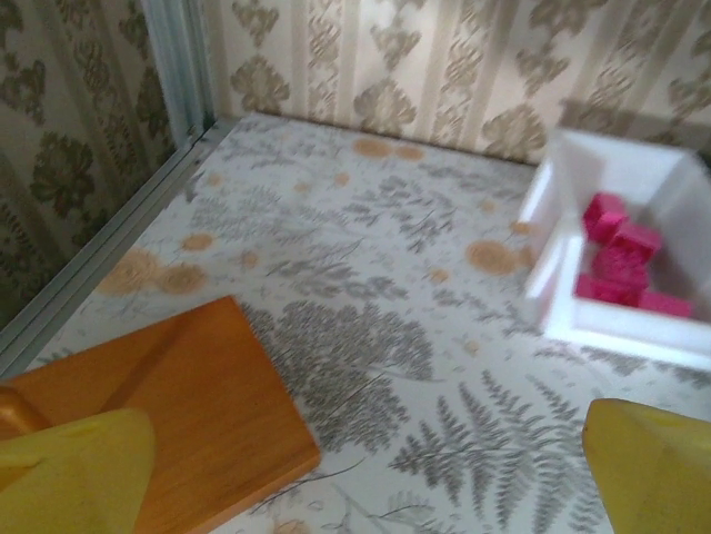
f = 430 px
In this image, the depth of pixel (532, 416) is roughly 0.263 metres.
Of pixel (593, 29) and pixel (318, 332), the one sitting further away is pixel (593, 29).
The distance separating pixel (641, 251) and pixel (593, 29) is roughly 0.202 metres.
Along the camera's viewing axis, pixel (641, 251) is 0.340 metres out.
From the viewpoint of this photo, pixel (630, 330) is 0.268 metres away.
The estimated depth of pixel (529, 436) from the camera is 0.254 metres.
